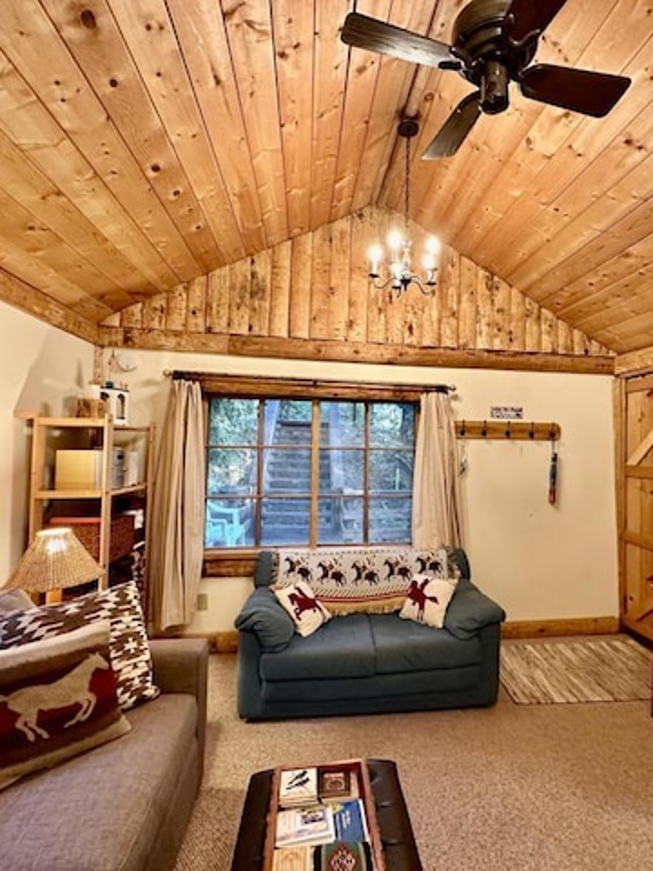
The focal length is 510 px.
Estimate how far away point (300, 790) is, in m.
1.659
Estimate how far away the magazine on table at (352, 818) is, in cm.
150.2
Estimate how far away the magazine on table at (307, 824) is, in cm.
148.0
